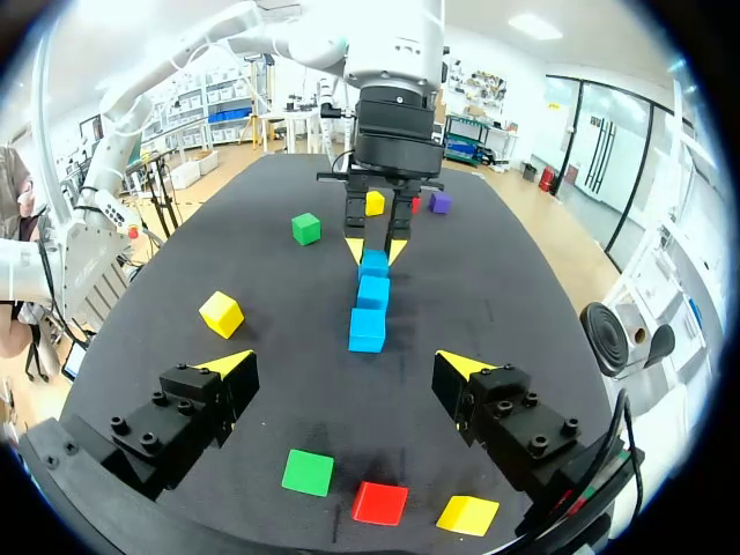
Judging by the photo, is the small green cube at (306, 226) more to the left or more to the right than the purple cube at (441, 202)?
Left.

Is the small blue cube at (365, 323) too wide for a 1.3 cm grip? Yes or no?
Yes.

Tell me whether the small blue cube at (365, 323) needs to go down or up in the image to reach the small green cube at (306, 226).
Up.

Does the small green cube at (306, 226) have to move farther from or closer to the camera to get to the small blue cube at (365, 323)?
Closer.

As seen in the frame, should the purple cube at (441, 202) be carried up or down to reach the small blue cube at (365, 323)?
Down.

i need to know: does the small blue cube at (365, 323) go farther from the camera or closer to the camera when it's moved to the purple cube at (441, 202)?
Farther.

